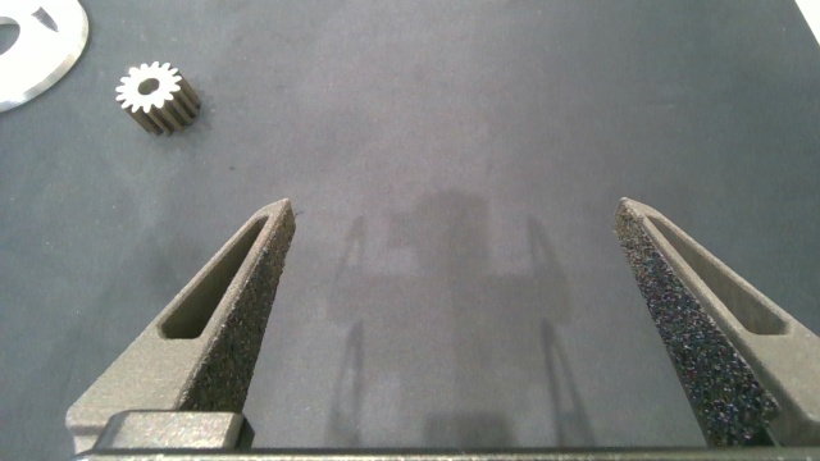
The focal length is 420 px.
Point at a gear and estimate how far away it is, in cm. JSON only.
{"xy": [158, 97], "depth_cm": 26.6}
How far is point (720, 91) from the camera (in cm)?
28.3
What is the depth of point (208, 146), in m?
0.28
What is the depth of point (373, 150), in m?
0.27
